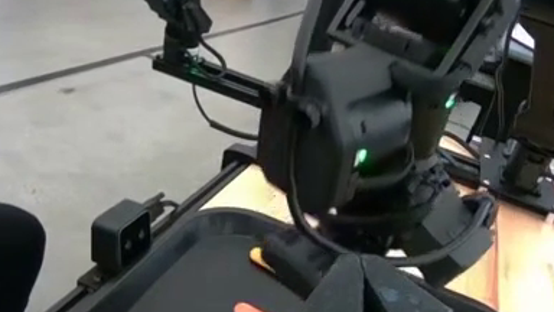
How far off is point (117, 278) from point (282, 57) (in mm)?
3736

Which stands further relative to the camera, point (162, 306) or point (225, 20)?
point (225, 20)

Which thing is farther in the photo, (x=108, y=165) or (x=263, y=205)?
(x=108, y=165)

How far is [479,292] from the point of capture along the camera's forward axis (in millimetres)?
481

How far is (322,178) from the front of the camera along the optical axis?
0.225 meters

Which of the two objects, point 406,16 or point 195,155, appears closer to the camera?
point 406,16

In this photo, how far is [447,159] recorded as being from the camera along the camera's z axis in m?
0.731

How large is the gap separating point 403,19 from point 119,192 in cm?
182.7

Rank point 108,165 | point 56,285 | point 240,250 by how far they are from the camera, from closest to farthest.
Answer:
point 240,250 → point 56,285 → point 108,165

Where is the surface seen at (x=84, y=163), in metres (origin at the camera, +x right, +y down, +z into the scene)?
(-0.808, 0.038, 2.056)

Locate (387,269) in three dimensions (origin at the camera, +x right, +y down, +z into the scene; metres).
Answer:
(0.023, 0.023, 0.093)

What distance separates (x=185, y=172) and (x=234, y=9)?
3330 millimetres

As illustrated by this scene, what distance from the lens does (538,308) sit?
475 millimetres

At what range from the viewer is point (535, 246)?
0.589 m

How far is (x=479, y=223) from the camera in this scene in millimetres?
297

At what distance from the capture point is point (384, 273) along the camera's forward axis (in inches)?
3.56

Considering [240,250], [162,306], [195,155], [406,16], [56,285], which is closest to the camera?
[406,16]

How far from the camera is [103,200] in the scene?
6.094ft

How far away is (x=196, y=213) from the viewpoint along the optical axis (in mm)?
489

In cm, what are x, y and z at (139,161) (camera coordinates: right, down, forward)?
(-61.1, 2.7, 216.4)

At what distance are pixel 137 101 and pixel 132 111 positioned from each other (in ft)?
0.458

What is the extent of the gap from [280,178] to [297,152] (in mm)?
20

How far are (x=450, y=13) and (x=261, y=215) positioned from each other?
1.047 ft
